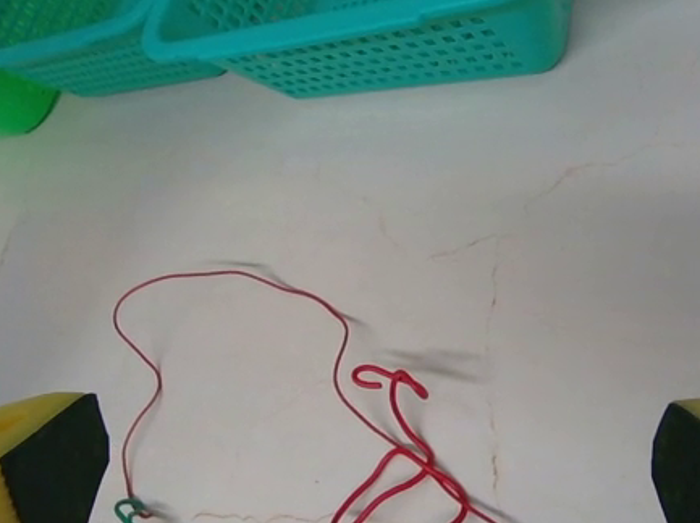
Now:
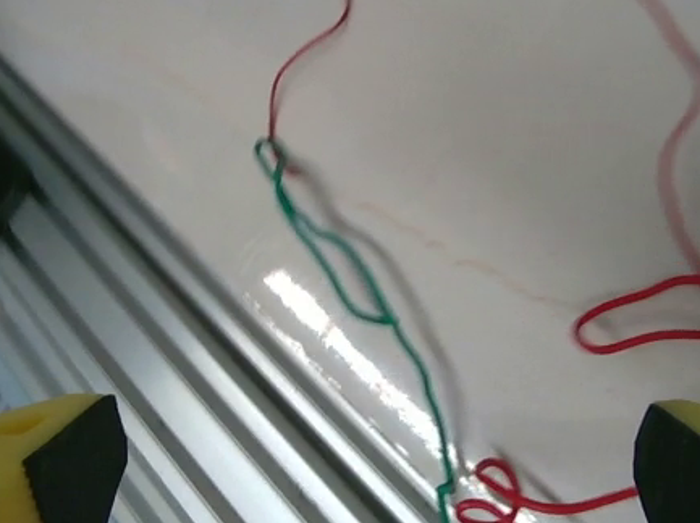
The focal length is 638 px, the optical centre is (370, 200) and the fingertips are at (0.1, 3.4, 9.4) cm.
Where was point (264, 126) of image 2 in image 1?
[124, 492]
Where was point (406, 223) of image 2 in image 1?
[227, 513]
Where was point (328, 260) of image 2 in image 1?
out of view
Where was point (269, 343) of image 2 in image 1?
out of view
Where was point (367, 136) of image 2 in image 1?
[188, 463]
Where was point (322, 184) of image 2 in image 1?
[169, 515]
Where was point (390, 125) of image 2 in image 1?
[200, 448]
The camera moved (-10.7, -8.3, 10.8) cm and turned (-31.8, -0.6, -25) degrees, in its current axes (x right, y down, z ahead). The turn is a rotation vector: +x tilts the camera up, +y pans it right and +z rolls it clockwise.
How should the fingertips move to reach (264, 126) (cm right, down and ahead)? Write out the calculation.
Match in image 1: (124, 492)
Lens distortion: small
Without the rotation = (124, 492) rotated by (31.8, 0.6, 25) degrees = (122, 8)
Parallax in x = 122 - 264 = -142 px
Pixels from centre = 122 - 370 = -248 px
Depth = (focal length * move right - pixels from centre * move ahead) / parallax = (638 * (-10.7) - (-248) * 10.8) / (-142) = (-6826.6 - (-2678.4)) / (-142) = -4148.2 / (-142) = 29.2 cm
Right of the camera = (x - centre x) * depth / focal length = (264 - 370) * 29.2 / 638 = -4.9 cm
Down from the camera = (y - centre y) * depth / focal length = (126 - 200) * 29.2 / 638 = -3.4 cm
Offset = (right, down, depth) - fingertips = (-4.9, -3.4, 29.2) - (0.1, 3.4, 9.4) = (-5.0, -6.8, 19.8) cm
Between the fingers? no
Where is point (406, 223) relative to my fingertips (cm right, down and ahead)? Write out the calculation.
Match in image 1: (227, 513)
Lens distortion: small
Without the rotation = (227, 513) rotated by (31.8, 0.6, 25) degrees = (209, 67)
Parallax in x = 209 - 406 = -197 px
Pixels from centre = 209 - 370 = -161 px
Depth = (focal length * move right - pixels from centre * move ahead) / parallax = (638 * (-10.7) - (-161) * 10.8) / (-197) = (-6826.6 - (-1738.8)) / (-197) = -5087.8 / (-197) = 25.8 cm
Right of the camera = (x - centre x) * depth / focal length = (406 - 370) * 25.8 / 638 = 1.5 cm
Down from the camera = (y - centre y) * depth / focal length = (223 - 200) * 25.8 / 638 = 0.9 cm
Offset = (right, down, depth) - fingertips = (1.5, 0.9, 25.8) - (0.1, 3.4, 9.4) = (1.4, -2.5, 16.4) cm
Between the fingers? no
